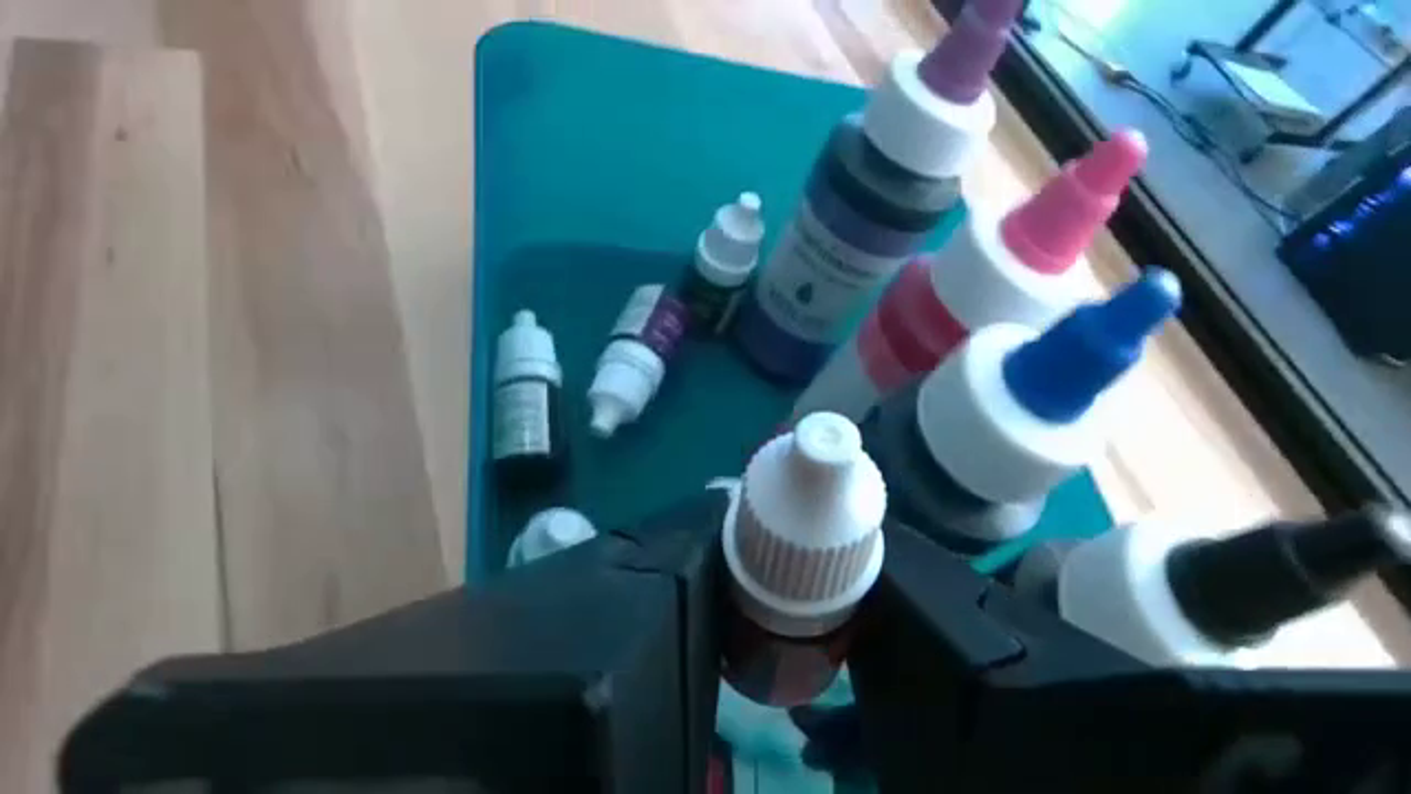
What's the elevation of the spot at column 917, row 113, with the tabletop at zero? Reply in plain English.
Its height is 9.5 centimeters.
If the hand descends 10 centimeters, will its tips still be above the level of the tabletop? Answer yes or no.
no
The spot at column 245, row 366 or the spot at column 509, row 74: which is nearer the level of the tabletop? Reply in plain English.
It's the spot at column 245, row 366.
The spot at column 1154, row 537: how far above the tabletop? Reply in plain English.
It's 9.7 centimeters up.
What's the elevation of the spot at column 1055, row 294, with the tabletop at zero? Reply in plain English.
It's 9.5 centimeters up.
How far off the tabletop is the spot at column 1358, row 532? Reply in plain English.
Its height is 11.8 centimeters.
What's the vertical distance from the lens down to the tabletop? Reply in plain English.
It's 16.9 centimeters up.
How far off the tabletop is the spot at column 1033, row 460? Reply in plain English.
Its height is 9.4 centimeters.
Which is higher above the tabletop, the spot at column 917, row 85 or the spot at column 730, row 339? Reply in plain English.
The spot at column 917, row 85 is higher.
